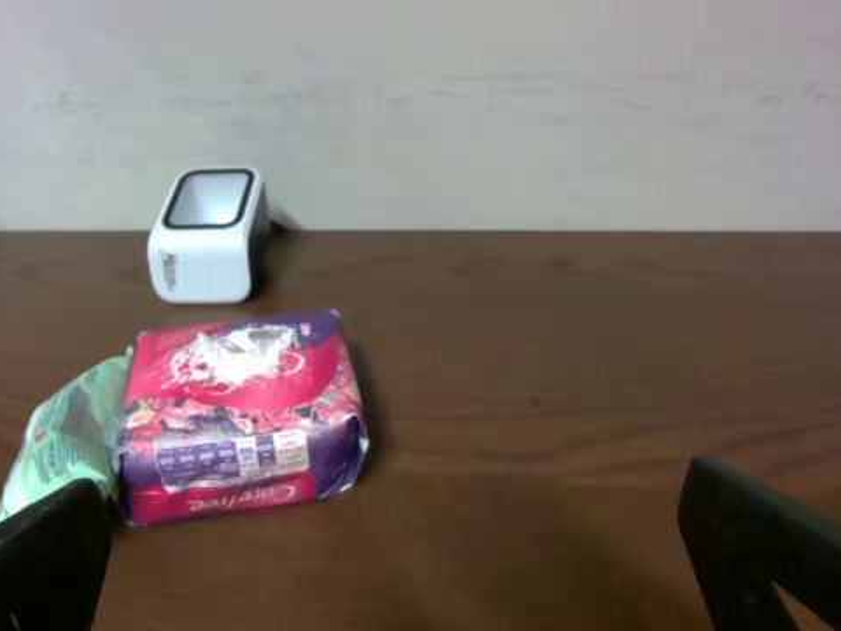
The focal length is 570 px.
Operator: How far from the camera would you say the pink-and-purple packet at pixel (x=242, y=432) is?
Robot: 0.28 metres.
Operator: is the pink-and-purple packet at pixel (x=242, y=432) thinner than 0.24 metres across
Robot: Yes.
